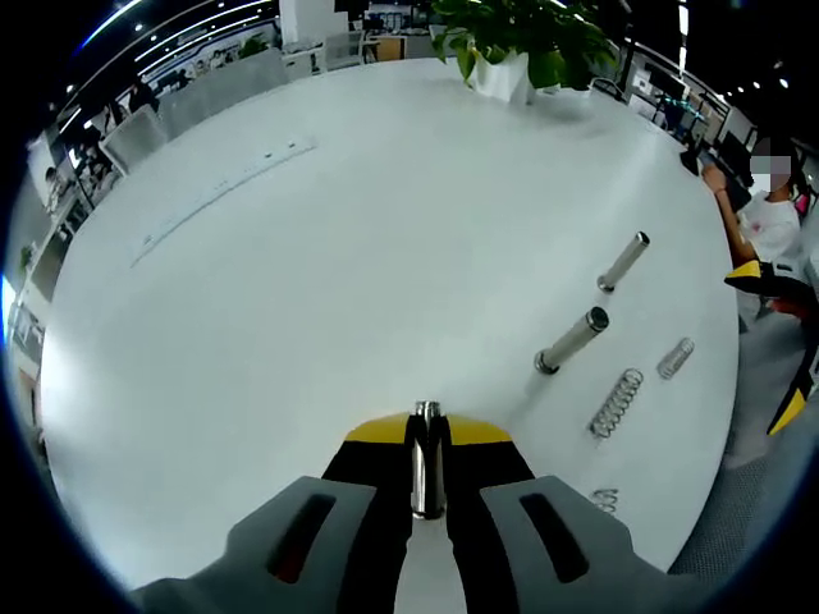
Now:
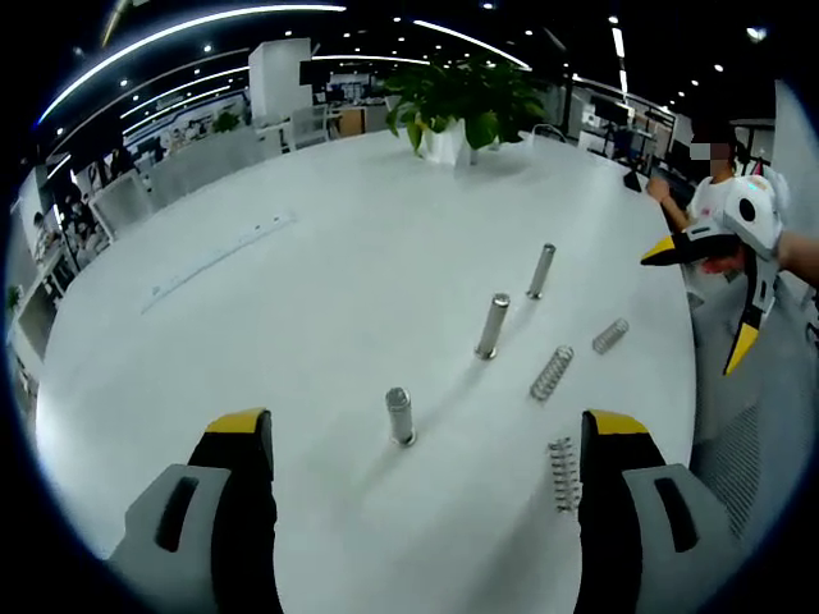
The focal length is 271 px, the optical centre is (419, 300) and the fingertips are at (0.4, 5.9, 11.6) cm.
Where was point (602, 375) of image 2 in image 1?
[665, 409]
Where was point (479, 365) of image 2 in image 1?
[539, 381]
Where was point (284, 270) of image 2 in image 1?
[298, 208]
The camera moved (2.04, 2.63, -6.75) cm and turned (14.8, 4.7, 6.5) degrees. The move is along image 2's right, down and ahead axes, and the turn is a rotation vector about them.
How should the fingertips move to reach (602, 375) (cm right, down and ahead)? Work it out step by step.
Same point in image 1: (665, 409)
Lens distortion: too large to triangulate
Depth: about 18.9 cm
Right of the camera: about 15.7 cm
Down from the camera: about 6.5 cm
From the fingertips = (right, down, depth) - fingertips = (15.7, 6.5, 18.9) - (0.4, 5.9, 11.6) = (15.3, 0.6, 7.3) cm
Between the fingers? no
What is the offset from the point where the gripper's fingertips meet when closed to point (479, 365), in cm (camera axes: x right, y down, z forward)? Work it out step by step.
Same point in image 1: (539, 381)
Lens distortion: small
Without the rotation = (539, 381) rotated by (-14.8, -4.7, -6.5) degrees = (538, 446)
Shift in y = 446 - 365 = 81 px
Pixels from centre = 446 - 300 = 146 px
Depth = (focal length * move down - pixels from centre * move ahead) / shift = (271 * 2.63 - 146 * (-6.75)) / 81 = (712.73 - (-985.5)) / 81 = 1698.23 / 81 = 21.0 cm
Right of the camera: about 4.8 cm
Down from the camera: about 5.2 cm
From the fingertips = (right, down, depth) - fingertips = (4.8, 5.2, 21.0) - (0.4, 5.9, 11.6) = (4.4, -0.7, 9.4) cm
Between the fingers? no
